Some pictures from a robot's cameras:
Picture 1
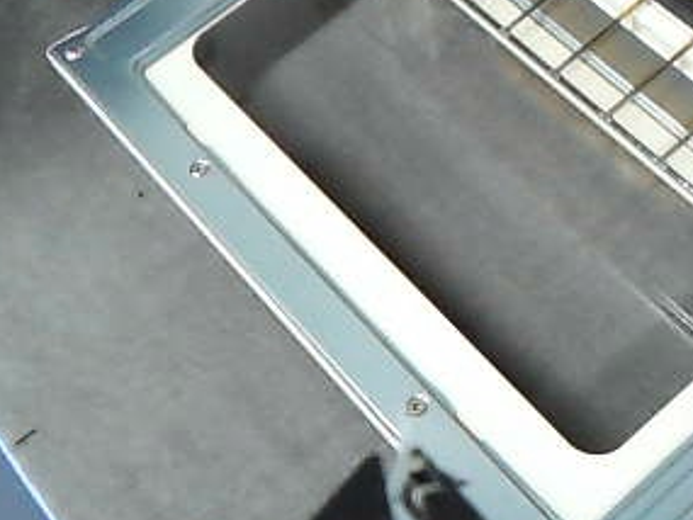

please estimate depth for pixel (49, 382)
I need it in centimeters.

41.8 centimetres

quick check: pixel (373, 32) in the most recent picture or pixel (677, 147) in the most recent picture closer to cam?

pixel (677, 147) in the most recent picture

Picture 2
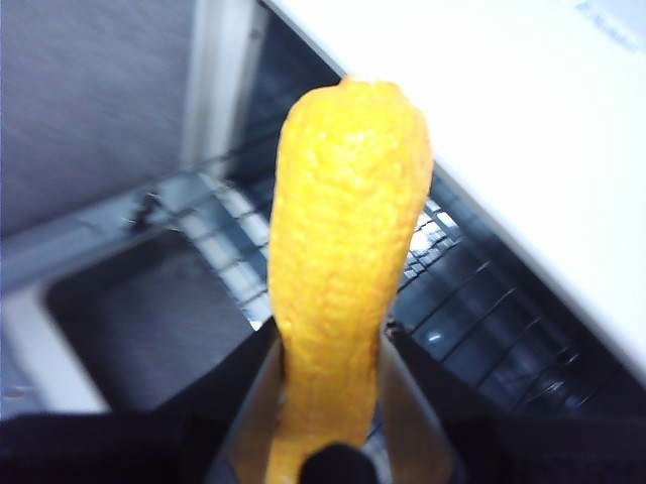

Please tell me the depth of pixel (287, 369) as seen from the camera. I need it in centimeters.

9.7 centimetres

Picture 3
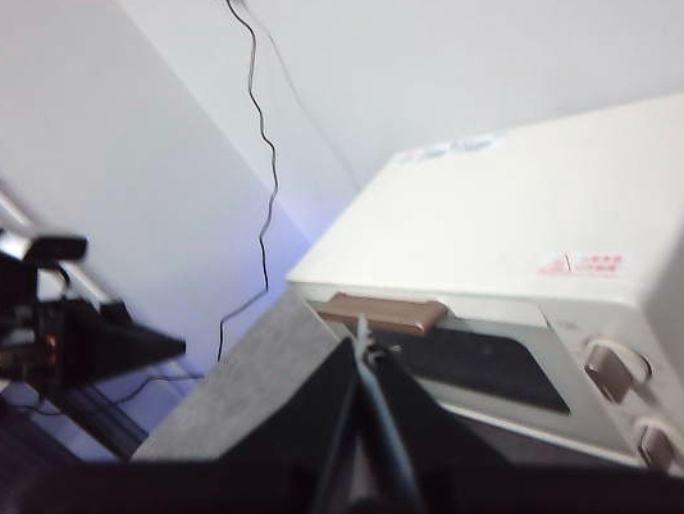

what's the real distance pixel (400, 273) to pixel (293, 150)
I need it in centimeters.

60.2 centimetres

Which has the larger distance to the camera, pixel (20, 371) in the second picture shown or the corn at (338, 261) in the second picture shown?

pixel (20, 371) in the second picture shown

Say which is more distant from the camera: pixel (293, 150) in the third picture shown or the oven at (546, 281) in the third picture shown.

pixel (293, 150) in the third picture shown

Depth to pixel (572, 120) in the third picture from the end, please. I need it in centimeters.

43.0 centimetres

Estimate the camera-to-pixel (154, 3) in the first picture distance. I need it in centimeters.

43.9 centimetres

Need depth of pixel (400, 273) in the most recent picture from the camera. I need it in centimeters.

44.7 centimetres

